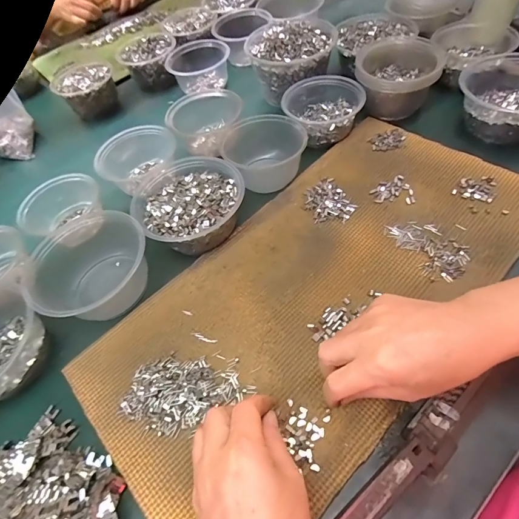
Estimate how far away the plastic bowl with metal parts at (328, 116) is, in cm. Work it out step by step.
Edge pixels: (280, 103), (365, 103)
Physical size ≈ 12.4 cm
Apparent size = 365 − 280 = 85 px
Focal length ≈ 340 px
Distance from the camera = focal length × physical size / apparent size = 340 × 12.4 / 85 = 49.6 cm
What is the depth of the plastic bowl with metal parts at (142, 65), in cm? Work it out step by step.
Edge pixels: (119, 49), (173, 49)
Physical size ≈ 10.7 cm
Apparent size = 173 − 119 = 54 px
Distance from the camera = focal length × physical size / apparent size = 340 × 10.7 / 54 = 67.4 cm
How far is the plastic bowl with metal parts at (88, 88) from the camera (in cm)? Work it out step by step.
Edge pixels: (50, 90), (116, 90)
Physical size ≈ 12.3 cm
Apparent size = 116 − 50 = 66 px
Distance from the camera = focal length × physical size / apparent size = 340 × 12.3 / 66 = 63.4 cm
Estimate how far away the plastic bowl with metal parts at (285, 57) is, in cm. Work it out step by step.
Edge pixels: (259, 82), (335, 28)
Physical size ≈ 15.5 cm
Apparent size = √((335 − 259)² + (82 − 28)²) = 93 px
Distance from the camera = focal length × physical size / apparent size = 340 × 15.5 / 93 = 56.7 cm
